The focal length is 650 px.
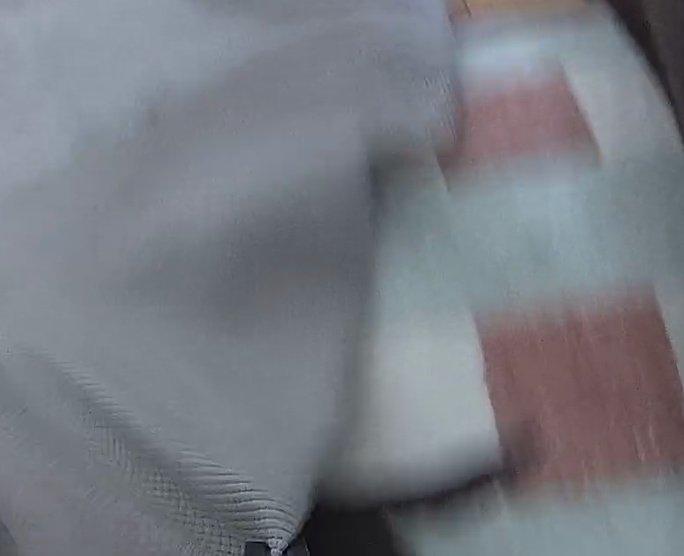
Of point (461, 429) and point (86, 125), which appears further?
point (86, 125)

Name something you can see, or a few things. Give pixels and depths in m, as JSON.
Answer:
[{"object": "grey shirt", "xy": [106, 194], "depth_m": 0.324}]

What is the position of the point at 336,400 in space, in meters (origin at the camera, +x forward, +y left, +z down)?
(0.233, 0.002, 0.044)

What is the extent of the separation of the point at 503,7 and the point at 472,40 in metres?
0.033

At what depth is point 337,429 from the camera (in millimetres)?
228

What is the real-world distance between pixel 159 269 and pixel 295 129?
0.089 meters

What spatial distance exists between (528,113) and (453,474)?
0.164 meters

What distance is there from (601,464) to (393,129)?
165 mm

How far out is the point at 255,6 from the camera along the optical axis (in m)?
0.368

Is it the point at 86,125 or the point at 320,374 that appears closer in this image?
the point at 320,374

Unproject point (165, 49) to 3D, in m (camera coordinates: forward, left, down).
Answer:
(0.380, 0.104, -0.146)

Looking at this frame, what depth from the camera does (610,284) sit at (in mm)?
235

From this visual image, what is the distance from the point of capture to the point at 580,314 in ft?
0.769

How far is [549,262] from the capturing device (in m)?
0.248

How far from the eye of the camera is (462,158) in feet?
0.931

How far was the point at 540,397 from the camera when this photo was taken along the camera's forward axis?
0.746 feet

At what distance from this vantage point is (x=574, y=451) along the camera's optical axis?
0.216 m
